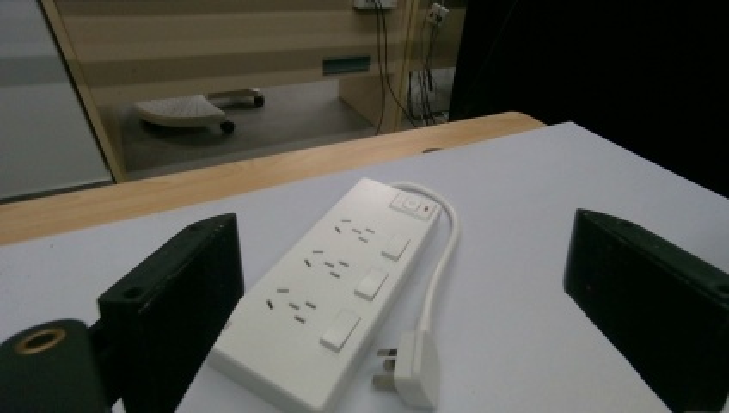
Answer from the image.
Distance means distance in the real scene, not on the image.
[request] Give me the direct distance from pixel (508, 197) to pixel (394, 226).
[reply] Looks like 0.165 m.
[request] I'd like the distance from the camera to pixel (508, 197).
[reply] The depth is 0.414 m.
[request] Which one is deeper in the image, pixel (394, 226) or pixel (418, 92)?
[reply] Pixel (418, 92), it's more distant.
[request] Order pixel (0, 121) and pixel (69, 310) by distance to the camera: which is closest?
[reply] Going with pixel (69, 310).
